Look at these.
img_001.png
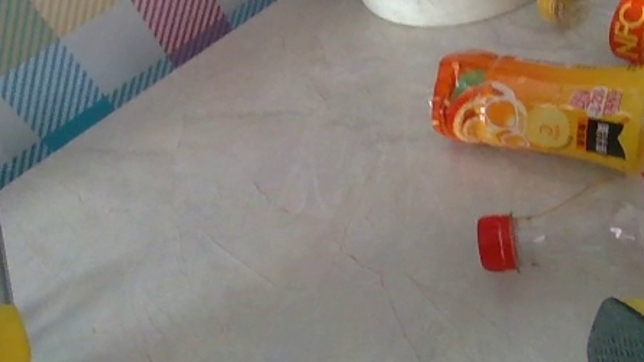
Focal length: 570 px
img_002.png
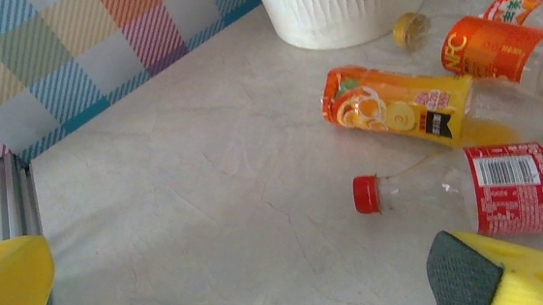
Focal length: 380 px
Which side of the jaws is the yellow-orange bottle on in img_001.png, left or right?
Right

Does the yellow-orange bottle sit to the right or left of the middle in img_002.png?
Right

